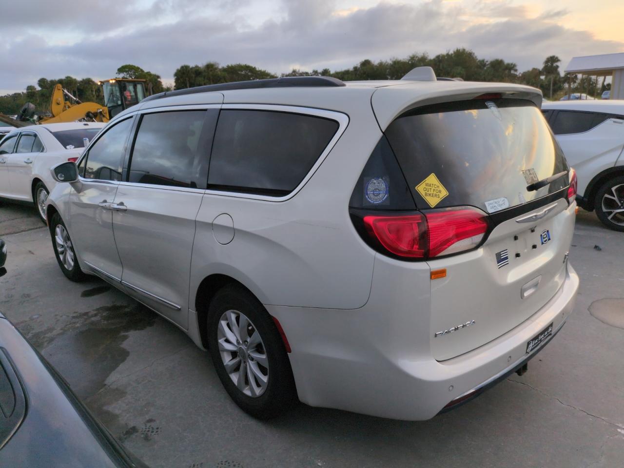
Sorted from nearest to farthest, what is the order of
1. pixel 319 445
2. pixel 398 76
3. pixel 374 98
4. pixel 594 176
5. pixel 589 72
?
pixel 374 98 < pixel 319 445 < pixel 594 176 < pixel 589 72 < pixel 398 76

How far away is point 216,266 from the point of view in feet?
8.86

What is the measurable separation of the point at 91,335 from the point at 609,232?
6179 millimetres

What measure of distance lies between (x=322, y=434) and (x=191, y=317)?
1.08 meters

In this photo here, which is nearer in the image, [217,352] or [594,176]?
[217,352]

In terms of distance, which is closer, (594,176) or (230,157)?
(230,157)

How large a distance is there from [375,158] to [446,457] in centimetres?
156

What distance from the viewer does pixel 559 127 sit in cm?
689

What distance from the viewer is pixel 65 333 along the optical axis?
4.02 m

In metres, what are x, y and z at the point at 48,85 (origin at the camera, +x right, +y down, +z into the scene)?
(-38.42, -21.60, 71.00)

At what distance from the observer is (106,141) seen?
4.17 metres

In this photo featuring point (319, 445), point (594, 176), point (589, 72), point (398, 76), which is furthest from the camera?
point (398, 76)

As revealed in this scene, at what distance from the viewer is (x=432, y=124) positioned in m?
2.20

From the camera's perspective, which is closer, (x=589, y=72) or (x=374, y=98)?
(x=374, y=98)

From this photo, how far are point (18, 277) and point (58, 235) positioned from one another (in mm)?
852

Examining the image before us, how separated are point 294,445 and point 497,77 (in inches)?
2214

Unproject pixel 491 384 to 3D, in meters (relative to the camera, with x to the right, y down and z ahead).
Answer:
(0.82, 0.69, 2.24)

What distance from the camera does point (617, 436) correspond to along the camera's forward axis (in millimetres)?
2566

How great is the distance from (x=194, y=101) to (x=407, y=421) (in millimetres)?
2382

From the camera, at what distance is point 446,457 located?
247 centimetres

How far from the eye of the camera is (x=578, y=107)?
677 cm

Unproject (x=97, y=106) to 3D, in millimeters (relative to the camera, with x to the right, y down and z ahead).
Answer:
(-7864, -4697, 17906)

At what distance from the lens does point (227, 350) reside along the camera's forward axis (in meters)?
2.86
